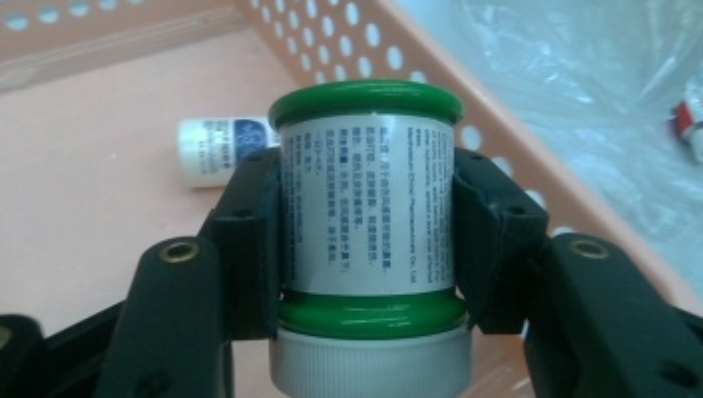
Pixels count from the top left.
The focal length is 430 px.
1. Depth-wise, how much farther is the spot at (700, 156) than the green jar at (367, 233) (cm)? Format: JSON
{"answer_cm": 16.9}
2. Is the distance from the camera to the spot at (287, 180) greater than the distance to the spot at (696, 38)? Format: JSON
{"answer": false}
3. Kindly provide the distance between the green jar at (367, 233) and the spot at (287, 180). Give it in cm. Format: JSON
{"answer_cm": 2.2}
4. What's the distance from my viewpoint to the spot at (616, 84) (cm)? Format: JSON
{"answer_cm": 28.2}
